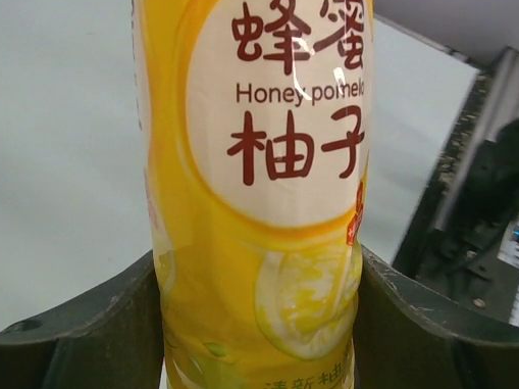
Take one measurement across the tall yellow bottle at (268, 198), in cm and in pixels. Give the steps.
Actual span ≈ 5.2 cm
Opposite edges: (149, 198), (362, 198)
Apparent span = 362 - 149 = 213 px
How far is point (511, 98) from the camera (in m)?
0.610
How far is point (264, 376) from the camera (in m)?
0.103
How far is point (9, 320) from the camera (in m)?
0.411
